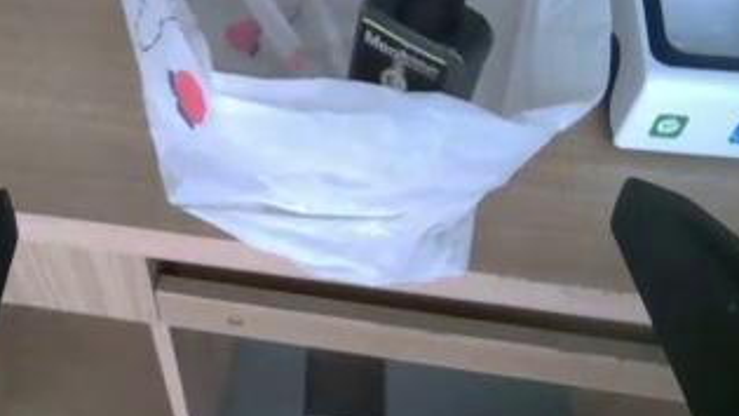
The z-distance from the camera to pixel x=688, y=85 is 46.3 centimeters.
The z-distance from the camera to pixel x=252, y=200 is 37.7 centimeters.
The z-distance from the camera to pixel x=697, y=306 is 11.5 centimeters.
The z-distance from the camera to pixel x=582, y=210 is 46.8 centimeters.
